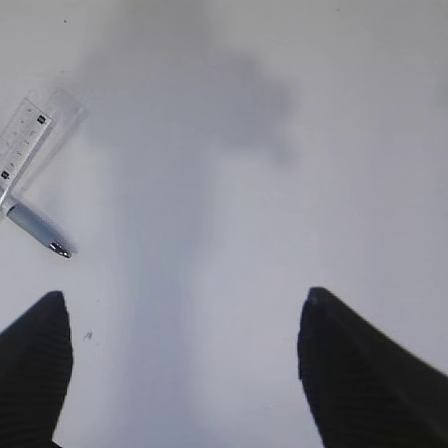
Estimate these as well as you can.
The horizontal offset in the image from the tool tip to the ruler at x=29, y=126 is 10 centimeters left.
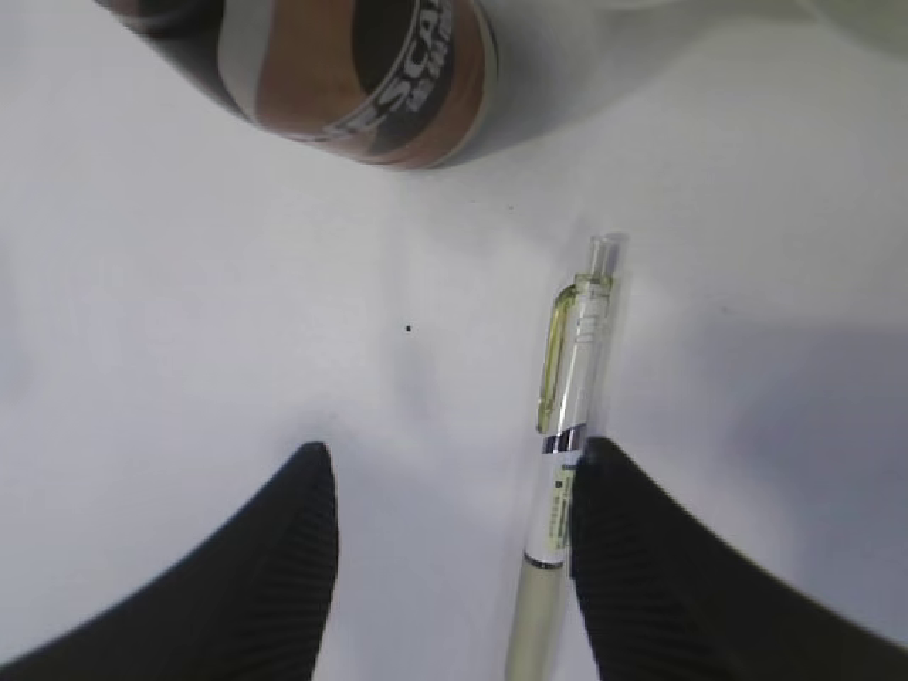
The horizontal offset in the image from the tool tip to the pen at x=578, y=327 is 4 centimeters right.
